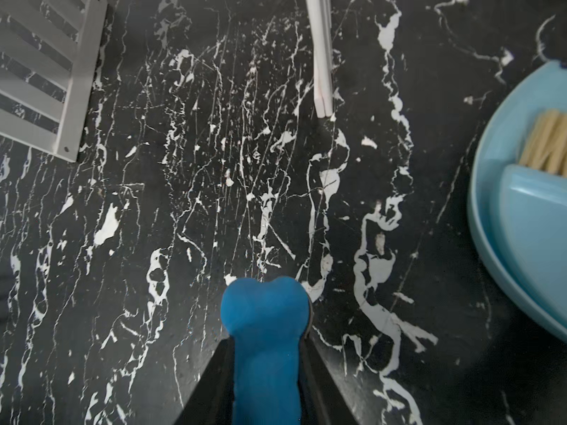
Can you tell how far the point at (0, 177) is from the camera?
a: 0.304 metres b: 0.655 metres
a
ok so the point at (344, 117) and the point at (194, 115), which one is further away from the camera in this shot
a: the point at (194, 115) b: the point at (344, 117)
a
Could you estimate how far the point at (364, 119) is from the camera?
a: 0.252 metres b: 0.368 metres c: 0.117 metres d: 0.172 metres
d
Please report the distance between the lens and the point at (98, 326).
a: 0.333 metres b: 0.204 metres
b
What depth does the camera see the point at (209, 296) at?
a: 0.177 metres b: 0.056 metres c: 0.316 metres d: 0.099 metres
a
